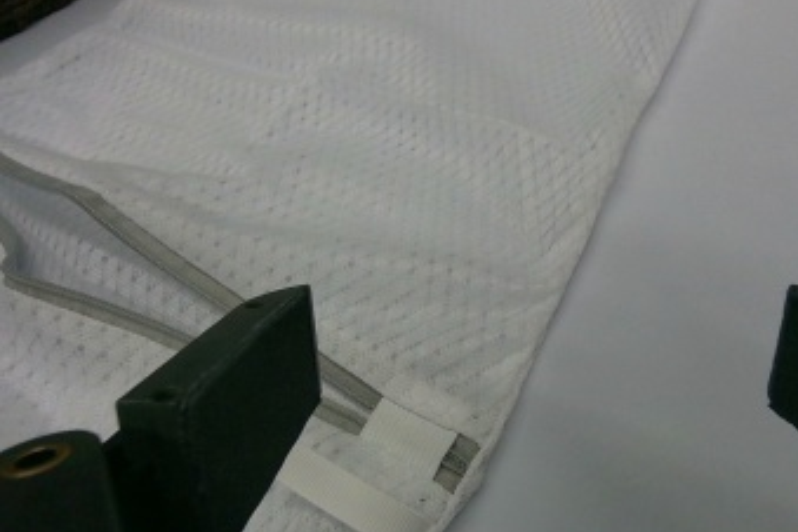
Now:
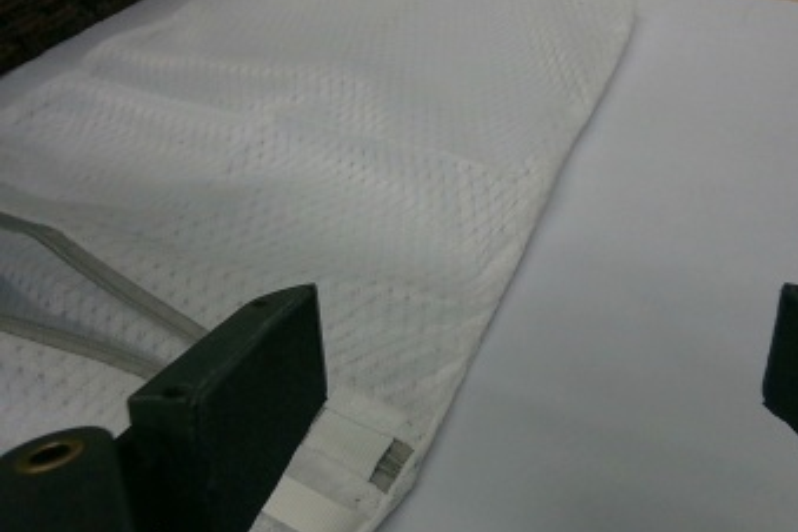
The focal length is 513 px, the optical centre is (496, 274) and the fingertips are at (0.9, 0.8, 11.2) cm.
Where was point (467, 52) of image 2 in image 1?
[522, 14]
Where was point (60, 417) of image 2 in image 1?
[100, 393]
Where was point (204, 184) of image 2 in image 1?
[245, 148]
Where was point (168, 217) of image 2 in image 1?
[209, 182]
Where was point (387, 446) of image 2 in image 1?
[451, 441]
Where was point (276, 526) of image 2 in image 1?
[337, 526]
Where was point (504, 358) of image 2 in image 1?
[574, 350]
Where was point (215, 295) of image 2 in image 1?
[262, 268]
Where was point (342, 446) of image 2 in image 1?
[402, 440]
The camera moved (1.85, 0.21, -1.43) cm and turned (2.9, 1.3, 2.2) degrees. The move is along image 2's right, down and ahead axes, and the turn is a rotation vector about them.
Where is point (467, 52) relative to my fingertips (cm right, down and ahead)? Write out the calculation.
Same point in image 1: (522, 14)
Lens distortion: small
With the camera's turn undone = (522, 14) rotated by (-2.9, -1.3, -2.2) degrees = (501, 45)
Parallax in x = 501 − 467 = 34 px
Pixels from centre = 501 − 496 = 5 px
Depth = (focal length × move right − pixels from centre × move ahead) / parallax = (513 × 1.85 − 5 × (-1.43)) / 34 = (949.05 − (-7.15)) / 34 = 956.2 / 34 = 28.1 cm
Right of the camera = (x − centre x) × depth / focal length = (467 − 496) × 28.1 / 513 = -1.6 cm
Down from the camera = (y − centre y) × depth / focal length = (52 − 274) × 28.1 / 513 = -12.2 cm
Offset = (right, down, depth) − fingertips = (-1.6, -12.2, 28.1) − (0.9, 0.8, 11.2) = (-2.5, -13.0, 16.9) cm
Between the fingers? no
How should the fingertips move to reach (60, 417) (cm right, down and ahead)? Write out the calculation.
Same point in image 1: (100, 393)
Lens distortion: small
With the camera's turn undone = (100, 393) rotated by (-2.9, -1.3, -2.2) degrees = (81, 439)
Parallax in y = 439 − 417 = 22 px
Pixels from centre = 439 − 274 = 165 px
Depth = (focal length × move down − pixels from centre × move ahead) / parallax = (513 × 0.21 − 165 × (-1.43)) / 22 = (107.73 − (-235.95)) / 22 = 343.68 / 22 = 15.6 cm
Right of the camera ≈ -13.4 cm
Down from the camera ≈ 4.4 cm
Offset = (right, down, depth) − fingertips = (-13.4, 4.4, 15.6) − (0.9, 0.8, 11.2) = (-14.3, 3.6, 4.4) cm
Between the fingers? no
